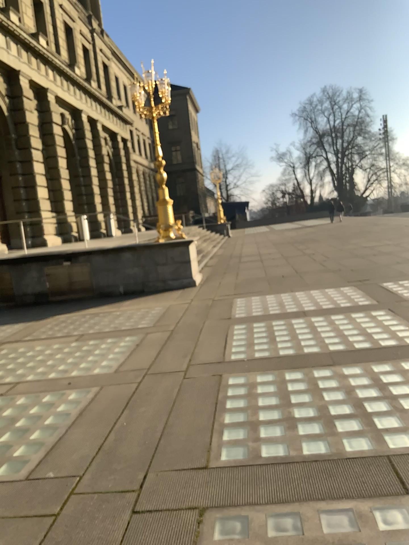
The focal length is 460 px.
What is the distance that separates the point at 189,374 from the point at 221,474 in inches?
70.5

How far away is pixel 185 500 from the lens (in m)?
2.59

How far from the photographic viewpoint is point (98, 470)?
3.02 m

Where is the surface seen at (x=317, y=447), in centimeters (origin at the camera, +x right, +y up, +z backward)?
(74, -118, -300)

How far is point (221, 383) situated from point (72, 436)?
1.40 metres

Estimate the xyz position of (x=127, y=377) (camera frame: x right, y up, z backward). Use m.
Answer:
(-0.78, -1.14, -4.72)

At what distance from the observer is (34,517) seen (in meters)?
2.60

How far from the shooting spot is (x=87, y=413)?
3951mm

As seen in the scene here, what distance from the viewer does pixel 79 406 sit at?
4109mm

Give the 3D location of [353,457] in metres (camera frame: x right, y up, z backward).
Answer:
(0.92, -1.18, -2.82)

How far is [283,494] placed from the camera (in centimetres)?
254

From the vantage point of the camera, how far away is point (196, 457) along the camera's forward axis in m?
3.04

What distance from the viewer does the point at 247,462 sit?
9.56 feet

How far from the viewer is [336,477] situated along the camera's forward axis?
8.68 ft
